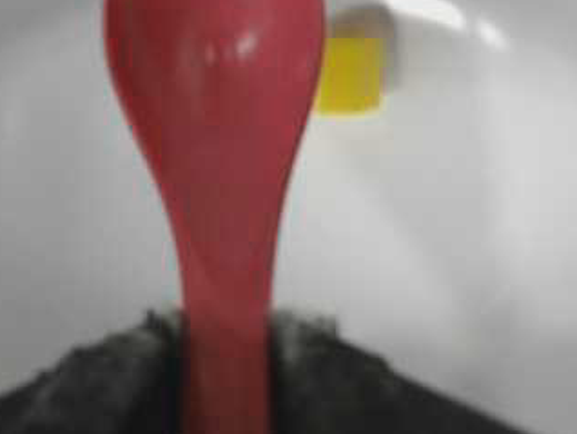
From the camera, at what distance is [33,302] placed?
0.761 feet

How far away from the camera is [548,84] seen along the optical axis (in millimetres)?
236

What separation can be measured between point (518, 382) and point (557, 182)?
0.040m

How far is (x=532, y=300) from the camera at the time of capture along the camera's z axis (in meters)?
0.236

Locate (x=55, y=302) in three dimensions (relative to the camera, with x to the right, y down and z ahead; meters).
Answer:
(-0.047, 0.017, 0.236)

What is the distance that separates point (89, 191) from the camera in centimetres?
24.9

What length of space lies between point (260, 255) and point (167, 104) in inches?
1.00

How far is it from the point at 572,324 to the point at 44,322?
0.336ft

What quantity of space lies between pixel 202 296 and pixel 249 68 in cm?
3.3

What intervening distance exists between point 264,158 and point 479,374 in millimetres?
91

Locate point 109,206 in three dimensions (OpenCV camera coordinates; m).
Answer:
(-0.038, -0.002, 0.251)

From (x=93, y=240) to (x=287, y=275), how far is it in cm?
4.3

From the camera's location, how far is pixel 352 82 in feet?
0.793

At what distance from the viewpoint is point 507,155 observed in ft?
0.805

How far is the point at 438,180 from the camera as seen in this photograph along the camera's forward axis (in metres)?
0.253

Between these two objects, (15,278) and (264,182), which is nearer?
(264,182)

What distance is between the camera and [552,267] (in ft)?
0.768

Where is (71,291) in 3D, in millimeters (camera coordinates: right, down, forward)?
(-45, 15, 240)

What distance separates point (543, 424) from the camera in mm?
219

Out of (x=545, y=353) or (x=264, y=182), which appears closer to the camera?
(x=264, y=182)

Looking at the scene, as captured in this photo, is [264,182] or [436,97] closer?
[264,182]
